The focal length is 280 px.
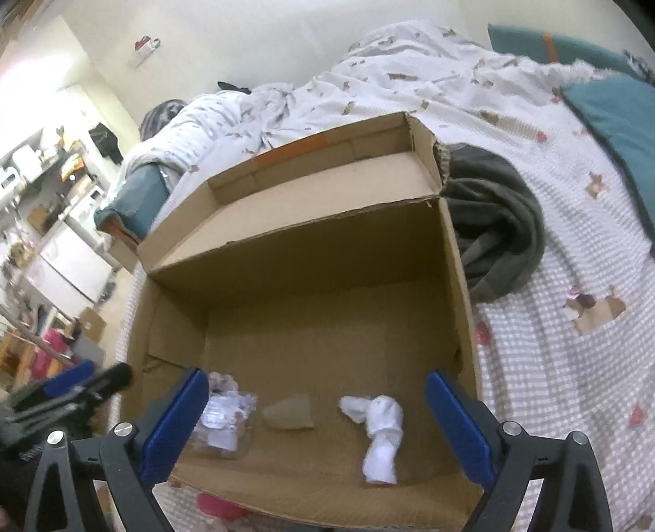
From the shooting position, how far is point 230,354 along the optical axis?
0.28 metres

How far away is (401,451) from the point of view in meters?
0.17

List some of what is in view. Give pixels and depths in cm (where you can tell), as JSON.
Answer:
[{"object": "clear plastic packet", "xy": [225, 416]}, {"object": "rolled white sock", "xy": [382, 436], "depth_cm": 16.8}, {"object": "teal pillow", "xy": [635, 150]}, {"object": "dark grey garment", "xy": [492, 226], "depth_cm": 23.2}, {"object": "open cardboard box", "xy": [304, 262], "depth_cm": 22.8}]

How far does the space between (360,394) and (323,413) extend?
0.04 metres

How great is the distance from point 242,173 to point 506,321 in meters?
0.37

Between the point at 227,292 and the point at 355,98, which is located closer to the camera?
the point at 227,292

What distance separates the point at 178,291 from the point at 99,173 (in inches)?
126.69

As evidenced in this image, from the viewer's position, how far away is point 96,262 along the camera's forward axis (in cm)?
202.9

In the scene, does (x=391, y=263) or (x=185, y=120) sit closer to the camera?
(x=391, y=263)

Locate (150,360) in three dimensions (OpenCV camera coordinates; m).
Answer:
(-0.180, 0.092, 0.227)

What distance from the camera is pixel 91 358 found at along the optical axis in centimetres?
121.5

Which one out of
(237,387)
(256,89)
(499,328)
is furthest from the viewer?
(256,89)

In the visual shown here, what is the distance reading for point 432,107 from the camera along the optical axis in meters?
0.53

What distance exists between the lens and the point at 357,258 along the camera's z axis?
222 mm

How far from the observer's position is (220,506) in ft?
0.50

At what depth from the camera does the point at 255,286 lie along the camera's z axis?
26.7 centimetres

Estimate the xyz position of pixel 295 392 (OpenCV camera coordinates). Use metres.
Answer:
(-0.029, 0.116, 0.234)

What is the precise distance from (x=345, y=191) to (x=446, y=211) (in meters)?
0.09
